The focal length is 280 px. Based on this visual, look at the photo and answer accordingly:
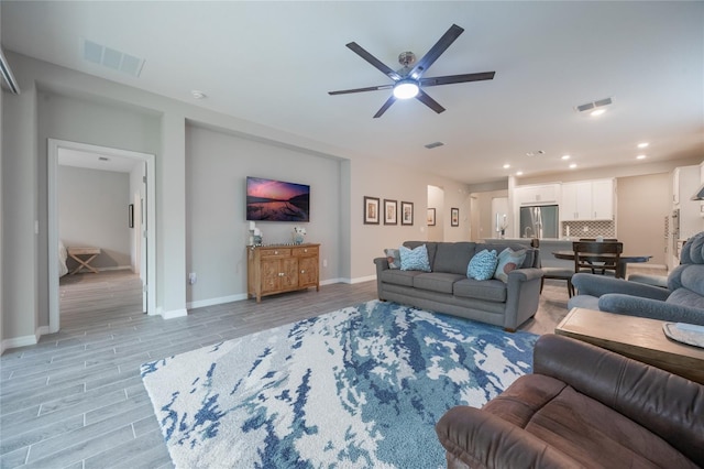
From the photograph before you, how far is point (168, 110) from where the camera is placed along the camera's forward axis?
11.3 ft

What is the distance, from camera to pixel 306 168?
530 cm

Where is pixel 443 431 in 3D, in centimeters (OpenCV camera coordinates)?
(28, 59, 84)

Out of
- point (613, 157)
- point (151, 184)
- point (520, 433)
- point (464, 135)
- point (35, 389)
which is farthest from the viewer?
point (613, 157)

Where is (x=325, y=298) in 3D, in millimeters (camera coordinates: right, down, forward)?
(-430, 1027, 4434)

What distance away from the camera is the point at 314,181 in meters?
5.44

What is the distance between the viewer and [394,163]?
21.9 ft

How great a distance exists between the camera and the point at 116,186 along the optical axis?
731 centimetres

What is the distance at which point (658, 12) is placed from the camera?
2.05 meters

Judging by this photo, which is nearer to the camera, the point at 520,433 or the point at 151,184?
the point at 520,433

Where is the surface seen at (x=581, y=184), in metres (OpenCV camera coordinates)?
(5.95, -1.30, 7.20)

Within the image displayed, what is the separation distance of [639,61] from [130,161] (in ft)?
28.1

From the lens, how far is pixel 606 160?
6.29 metres

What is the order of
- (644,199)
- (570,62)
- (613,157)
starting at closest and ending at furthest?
(570,62)
(613,157)
(644,199)

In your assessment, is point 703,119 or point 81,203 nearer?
point 703,119

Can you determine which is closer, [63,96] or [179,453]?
[179,453]

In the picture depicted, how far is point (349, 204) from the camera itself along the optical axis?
225 inches

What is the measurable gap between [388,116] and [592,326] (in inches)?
134

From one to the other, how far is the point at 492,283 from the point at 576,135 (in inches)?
139

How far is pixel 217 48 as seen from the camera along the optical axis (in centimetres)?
249

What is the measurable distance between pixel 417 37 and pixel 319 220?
3.69m

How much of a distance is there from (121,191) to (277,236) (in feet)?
18.3

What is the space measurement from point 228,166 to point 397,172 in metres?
3.97
